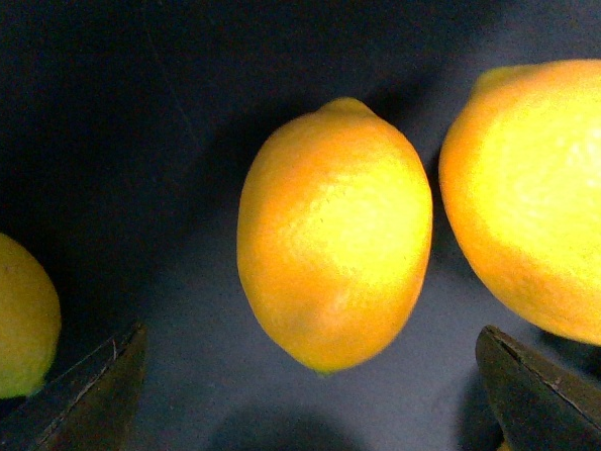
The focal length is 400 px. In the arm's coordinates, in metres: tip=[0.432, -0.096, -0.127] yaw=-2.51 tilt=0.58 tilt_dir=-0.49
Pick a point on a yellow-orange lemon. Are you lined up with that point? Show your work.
Yellow-orange lemon: at (333, 233)
Going straight down, the gripper lands at: (316, 330)
Error right in the image ≈ 0.004 m
Error up in the image ≈ 0.026 m
Image right, in the arm's axes = (cos(yaw), sin(yaw)) = (cos(-2.51), sin(-2.51)) = (-0.807, -0.590)
Image up, in the arm's axes = (-sin(yaw), cos(yaw)) = (0.590, -0.807)
Move = error right × image right + error up × image up = 0.004 × (-0.807, -0.590) + 0.026 × (0.590, -0.807) = (0.012, -0.023) m
Goal = tip + move = (0.432, -0.096) + (0.012, -0.023) = (0.444, -0.119) m
Distance to move = √(0.012² + (-0.023)²) = 0.026 m
Lined up (within 0.02 m)? 0.026 ≥ 0.02, so no
